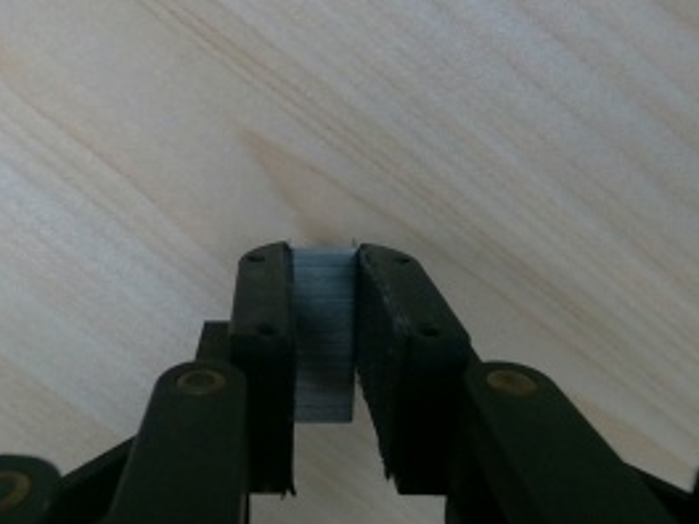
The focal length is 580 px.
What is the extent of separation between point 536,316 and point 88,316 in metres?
0.094

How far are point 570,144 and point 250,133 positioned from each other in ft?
0.209

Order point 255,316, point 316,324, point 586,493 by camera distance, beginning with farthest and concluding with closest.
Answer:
point 316,324 > point 255,316 > point 586,493

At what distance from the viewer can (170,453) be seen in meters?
0.058

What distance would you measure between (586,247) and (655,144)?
2.4 cm

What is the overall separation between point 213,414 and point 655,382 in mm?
105

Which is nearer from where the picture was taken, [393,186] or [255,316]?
[255,316]

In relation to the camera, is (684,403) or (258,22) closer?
(258,22)

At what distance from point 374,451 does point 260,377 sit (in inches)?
2.42

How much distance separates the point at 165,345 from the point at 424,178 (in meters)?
0.064

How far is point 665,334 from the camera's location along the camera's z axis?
0.428 feet

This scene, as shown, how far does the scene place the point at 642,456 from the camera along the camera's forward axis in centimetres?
13.5

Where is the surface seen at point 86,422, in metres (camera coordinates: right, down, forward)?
(-0.058, 0.035, 0.120)

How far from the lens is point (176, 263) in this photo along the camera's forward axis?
116 millimetres

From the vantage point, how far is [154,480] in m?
0.054

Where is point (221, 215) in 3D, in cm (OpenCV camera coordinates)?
(-2.6, -0.9, 11.5)

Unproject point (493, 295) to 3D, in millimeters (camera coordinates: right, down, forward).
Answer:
(29, 7, 124)

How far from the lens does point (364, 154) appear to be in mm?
116

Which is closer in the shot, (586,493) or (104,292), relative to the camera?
(586,493)

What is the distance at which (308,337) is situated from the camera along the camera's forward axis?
0.329 feet

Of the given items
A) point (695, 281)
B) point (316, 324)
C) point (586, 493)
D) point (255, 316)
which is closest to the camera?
point (586, 493)

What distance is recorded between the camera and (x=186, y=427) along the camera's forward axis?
2.44 inches

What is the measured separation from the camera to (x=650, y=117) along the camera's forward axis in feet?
0.398
